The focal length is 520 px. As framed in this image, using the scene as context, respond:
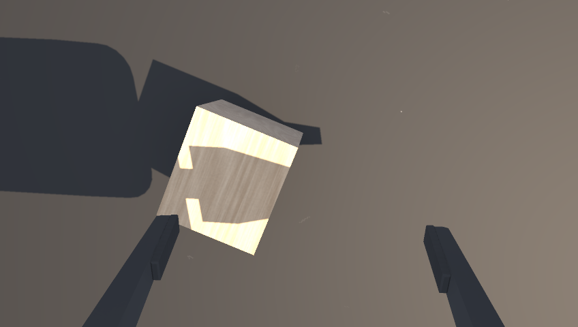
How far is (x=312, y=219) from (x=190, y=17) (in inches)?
4.18

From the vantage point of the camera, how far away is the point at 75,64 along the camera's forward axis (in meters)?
0.24

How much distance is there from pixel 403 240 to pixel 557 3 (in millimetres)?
121

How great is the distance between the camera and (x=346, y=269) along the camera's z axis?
9.66 inches

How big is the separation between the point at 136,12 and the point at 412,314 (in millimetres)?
188

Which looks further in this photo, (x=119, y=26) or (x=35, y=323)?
(x=35, y=323)

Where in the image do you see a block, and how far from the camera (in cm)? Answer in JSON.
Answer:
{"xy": [230, 174], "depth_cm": 19.2}

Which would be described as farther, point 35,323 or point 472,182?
point 35,323

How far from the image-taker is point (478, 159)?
0.23 meters

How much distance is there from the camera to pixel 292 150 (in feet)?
0.62

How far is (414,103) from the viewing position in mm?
230

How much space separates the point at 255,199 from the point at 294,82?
64 millimetres

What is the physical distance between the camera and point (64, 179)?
247 millimetres

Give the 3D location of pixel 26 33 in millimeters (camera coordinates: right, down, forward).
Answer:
(-119, -59, 236)

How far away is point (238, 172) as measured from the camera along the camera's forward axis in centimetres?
19.2

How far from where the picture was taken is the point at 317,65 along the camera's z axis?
230 mm

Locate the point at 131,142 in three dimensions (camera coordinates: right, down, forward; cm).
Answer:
(-7.3, -1.0, 24.2)
